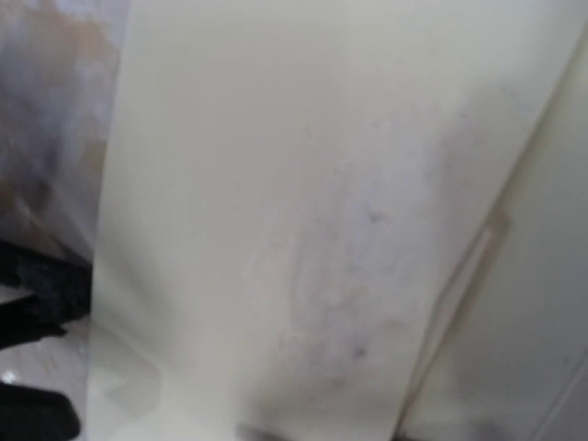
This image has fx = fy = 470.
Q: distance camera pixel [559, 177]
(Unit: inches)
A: About 2.7 in
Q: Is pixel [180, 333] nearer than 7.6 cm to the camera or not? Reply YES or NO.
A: NO
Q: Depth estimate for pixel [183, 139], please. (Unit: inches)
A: About 3.9 in
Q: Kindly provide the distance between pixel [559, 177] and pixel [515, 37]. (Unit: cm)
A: About 2.3 cm
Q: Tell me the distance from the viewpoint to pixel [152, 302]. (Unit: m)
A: About 0.114 m
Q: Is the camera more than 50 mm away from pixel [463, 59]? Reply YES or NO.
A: YES
